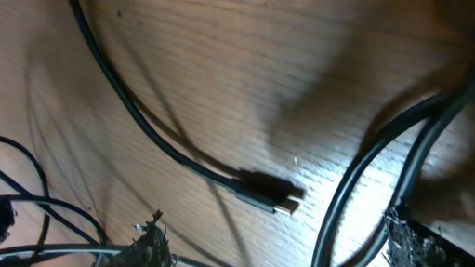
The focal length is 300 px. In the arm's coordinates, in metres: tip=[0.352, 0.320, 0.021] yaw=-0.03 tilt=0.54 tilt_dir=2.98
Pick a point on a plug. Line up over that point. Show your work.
Plug: at (278, 200)
Spot straight below the gripper: (309, 203)
Gap right in the picture ≈ -0.013 m
Gap up in the picture ≈ -0.002 m
Picture right, in the arm's axes = (cos(yaw), sin(yaw)) = (cos(-0.03), sin(-0.03)) = (1.000, -0.030)
Picture up, in the arm's axes = (-sin(yaw), cos(yaw)) = (0.030, 1.000)
Move = gap right × picture right + gap up × picture up = -0.013 × (1.000, -0.030) + (-0.002) × (0.030, 1.000) = (-0.013, -0.002) m
Goal = tip + move = (0.352, 0.320) + (-0.013, -0.002) = (0.339, 0.318) m
Length of the move = √((-0.013)² + (-0.002)²) = 0.013 m
Lined up already (within 0.02 m)? 0.013 < 0.02, so yes
